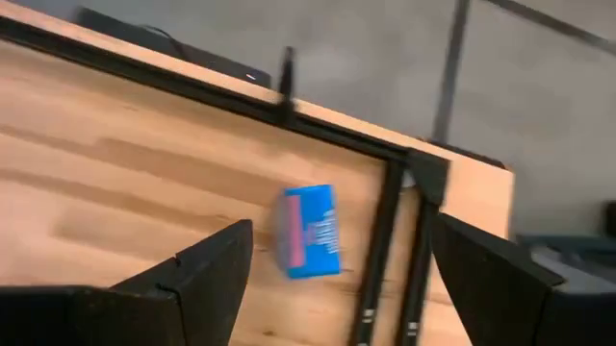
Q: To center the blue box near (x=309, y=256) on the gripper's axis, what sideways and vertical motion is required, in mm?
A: Go 15 millimetres left and 88 millimetres down.
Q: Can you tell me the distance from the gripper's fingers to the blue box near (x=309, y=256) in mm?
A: The blue box is 139 millimetres away.
